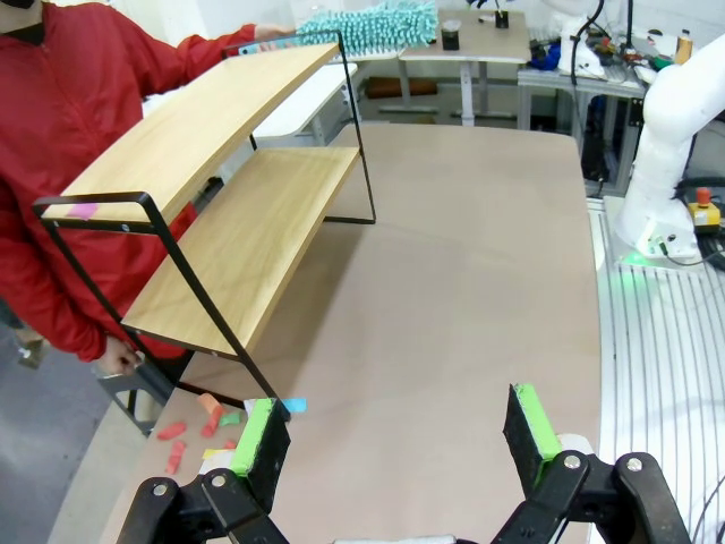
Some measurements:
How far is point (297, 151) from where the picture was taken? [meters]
0.663 m
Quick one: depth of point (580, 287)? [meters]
0.591 m
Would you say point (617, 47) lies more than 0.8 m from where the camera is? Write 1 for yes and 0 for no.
1
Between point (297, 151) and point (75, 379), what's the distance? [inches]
74.9 in
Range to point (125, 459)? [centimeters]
141.2 cm
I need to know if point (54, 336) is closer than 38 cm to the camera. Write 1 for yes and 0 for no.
0
